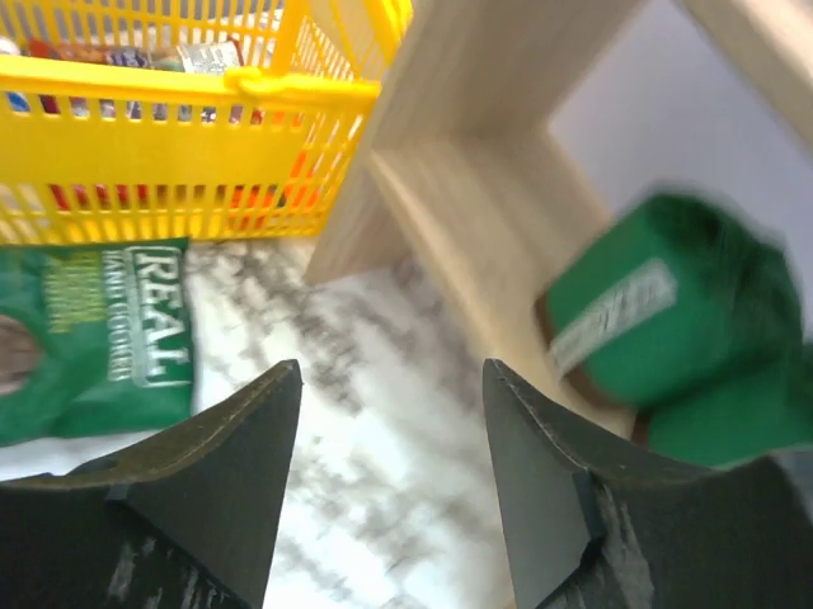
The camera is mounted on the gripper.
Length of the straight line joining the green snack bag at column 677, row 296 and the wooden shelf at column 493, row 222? 15.9 cm
